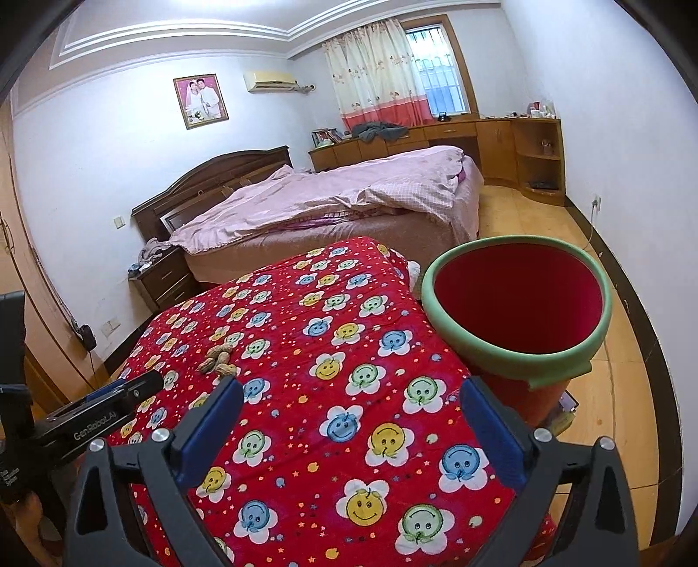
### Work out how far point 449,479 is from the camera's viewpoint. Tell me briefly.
The distance between the lens and point 449,479 is 0.14 metres.

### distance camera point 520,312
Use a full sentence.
In this image, the depth of point 520,312 is roughly 0.39 metres.

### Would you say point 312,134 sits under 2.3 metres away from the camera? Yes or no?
No

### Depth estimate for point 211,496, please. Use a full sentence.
Relative to the camera, point 211,496 sits at a depth of 0.16 metres.

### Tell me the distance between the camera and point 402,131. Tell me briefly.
The picture puts point 402,131 at a depth of 2.68 metres.

